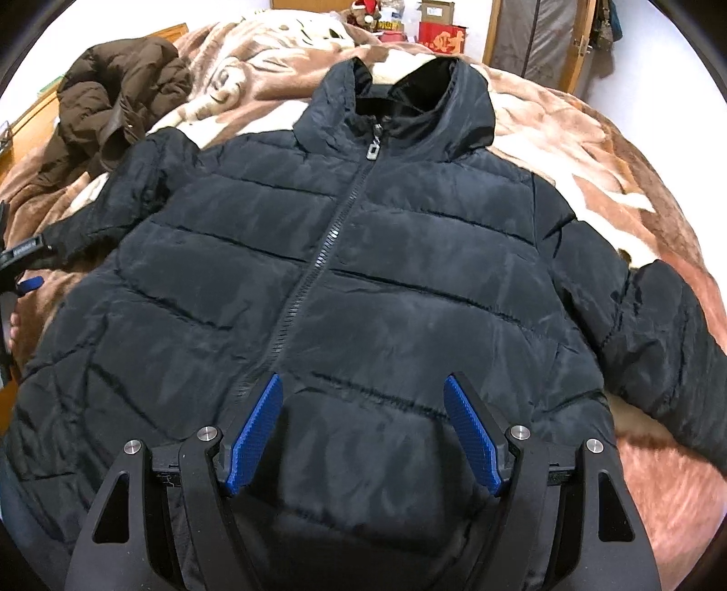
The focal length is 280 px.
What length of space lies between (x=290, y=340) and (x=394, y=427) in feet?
0.269

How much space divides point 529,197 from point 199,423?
0.325 m

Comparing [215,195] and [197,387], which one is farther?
[215,195]

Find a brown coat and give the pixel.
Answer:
(114, 109)

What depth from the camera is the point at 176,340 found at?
0.159m

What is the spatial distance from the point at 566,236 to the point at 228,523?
0.982ft

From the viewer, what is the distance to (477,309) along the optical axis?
17.6 centimetres

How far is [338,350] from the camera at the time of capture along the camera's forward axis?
0.162 meters

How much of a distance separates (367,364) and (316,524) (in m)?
0.093

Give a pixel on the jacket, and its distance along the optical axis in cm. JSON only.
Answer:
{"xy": [409, 273], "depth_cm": 19.4}

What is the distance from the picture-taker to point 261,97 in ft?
1.560

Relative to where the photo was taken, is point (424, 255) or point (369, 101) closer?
point (424, 255)

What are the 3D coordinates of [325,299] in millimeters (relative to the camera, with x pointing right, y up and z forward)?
(-24, 4, 185)

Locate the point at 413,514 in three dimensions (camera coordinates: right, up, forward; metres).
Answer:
(0.025, -0.102, 0.107)

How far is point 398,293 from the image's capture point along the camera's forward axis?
184mm

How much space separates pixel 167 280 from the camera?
0.610 ft

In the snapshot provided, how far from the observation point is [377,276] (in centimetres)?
19.6

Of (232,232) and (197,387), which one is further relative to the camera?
(232,232)

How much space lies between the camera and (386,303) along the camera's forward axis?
0.588ft
